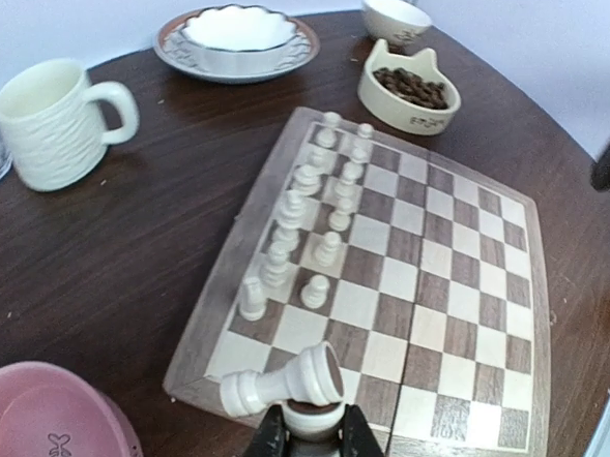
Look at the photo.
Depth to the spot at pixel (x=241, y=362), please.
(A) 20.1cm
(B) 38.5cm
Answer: A
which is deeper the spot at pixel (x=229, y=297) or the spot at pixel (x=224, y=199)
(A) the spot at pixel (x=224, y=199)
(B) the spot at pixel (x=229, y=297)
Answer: A
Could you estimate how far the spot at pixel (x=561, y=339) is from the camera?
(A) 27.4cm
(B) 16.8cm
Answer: A
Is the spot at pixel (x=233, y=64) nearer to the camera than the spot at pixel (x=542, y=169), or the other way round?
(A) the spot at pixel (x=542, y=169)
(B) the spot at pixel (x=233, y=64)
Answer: B
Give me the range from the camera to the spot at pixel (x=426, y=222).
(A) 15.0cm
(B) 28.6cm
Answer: B
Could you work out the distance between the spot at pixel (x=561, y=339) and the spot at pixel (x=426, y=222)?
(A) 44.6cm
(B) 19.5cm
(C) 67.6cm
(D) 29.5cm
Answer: B
